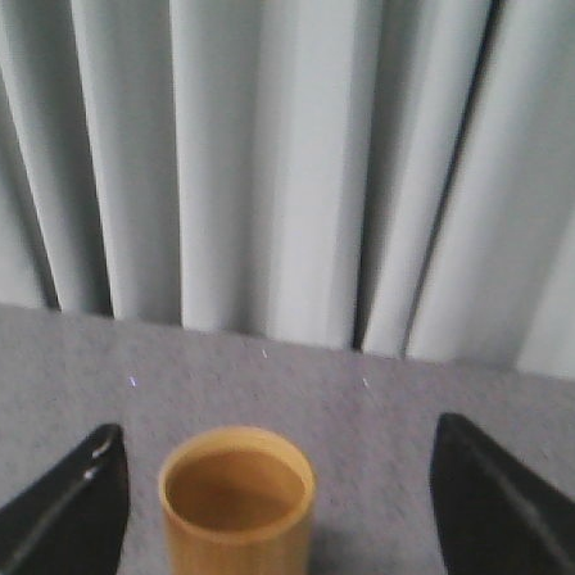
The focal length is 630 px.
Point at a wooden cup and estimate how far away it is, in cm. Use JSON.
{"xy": [236, 487], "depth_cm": 36.2}
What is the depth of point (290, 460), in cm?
35.0
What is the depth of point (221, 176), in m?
0.603
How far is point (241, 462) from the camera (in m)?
0.360
